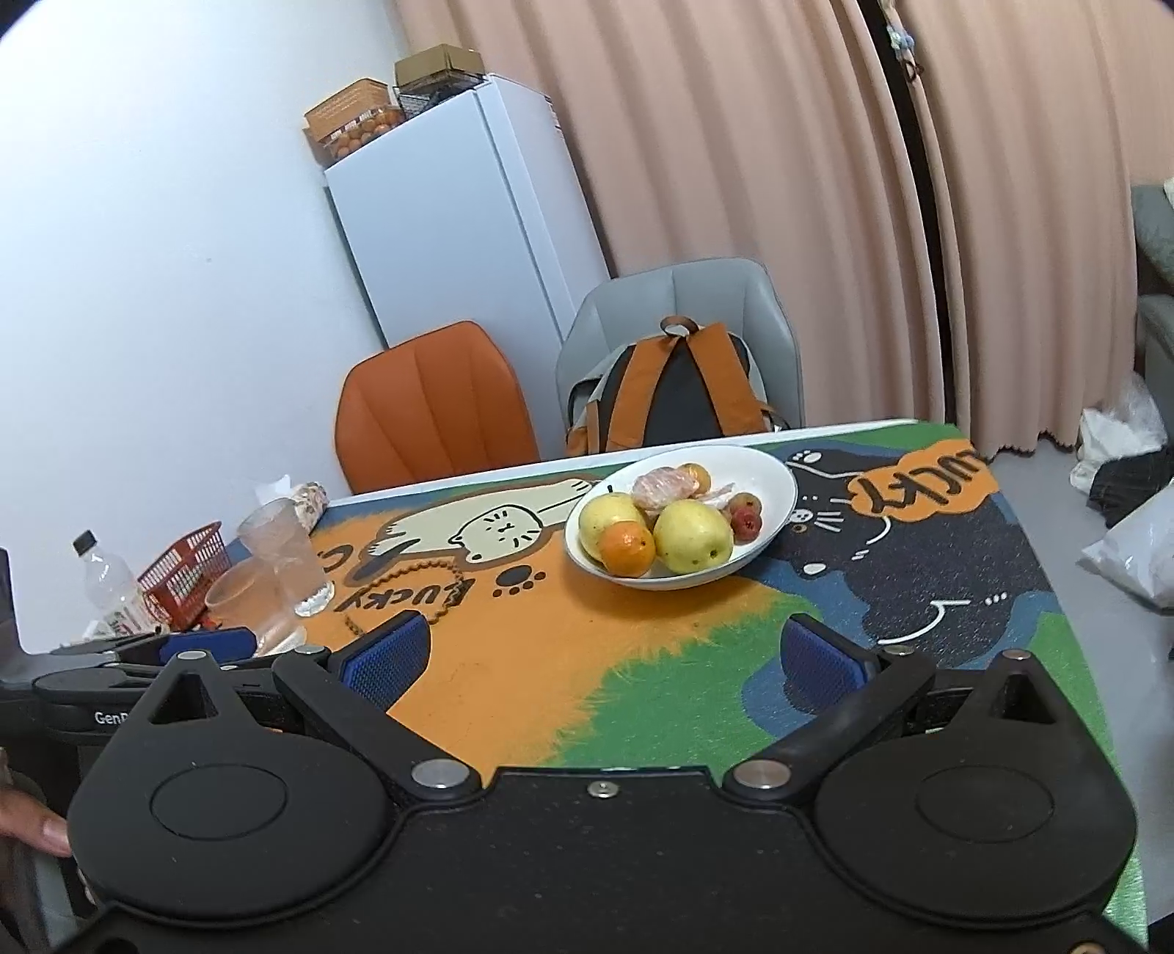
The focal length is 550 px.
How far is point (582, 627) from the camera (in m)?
0.42
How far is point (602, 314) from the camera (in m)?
1.03
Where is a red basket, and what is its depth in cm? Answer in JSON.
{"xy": [184, 573], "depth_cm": 61.5}
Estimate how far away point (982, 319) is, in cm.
129.9
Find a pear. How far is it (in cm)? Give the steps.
Location: (692, 536)
Opposite edges: (655, 544), (729, 526)
Size in the image = sqrt((729 - 655)**2 + (544 - 526)**2) = 76 px
Actual size ~ 5.6 cm
Distance = focal length * actual size / size in the image = 550 * 5.6 / 76 = 40.5 cm
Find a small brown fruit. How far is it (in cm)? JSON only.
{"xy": [697, 474], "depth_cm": 50.5}
